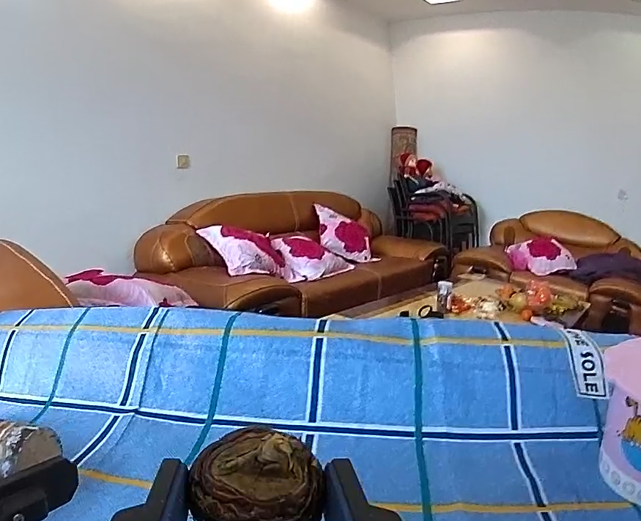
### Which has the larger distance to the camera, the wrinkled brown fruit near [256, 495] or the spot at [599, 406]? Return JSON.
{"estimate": "spot at [599, 406]"}

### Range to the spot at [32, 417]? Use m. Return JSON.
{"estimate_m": 0.31}

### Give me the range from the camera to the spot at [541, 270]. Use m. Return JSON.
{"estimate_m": 2.91}

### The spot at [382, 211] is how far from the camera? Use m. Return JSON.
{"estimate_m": 4.34}

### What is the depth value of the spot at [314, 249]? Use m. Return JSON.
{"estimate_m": 2.70}

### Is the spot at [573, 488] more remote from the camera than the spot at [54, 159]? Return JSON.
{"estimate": false}

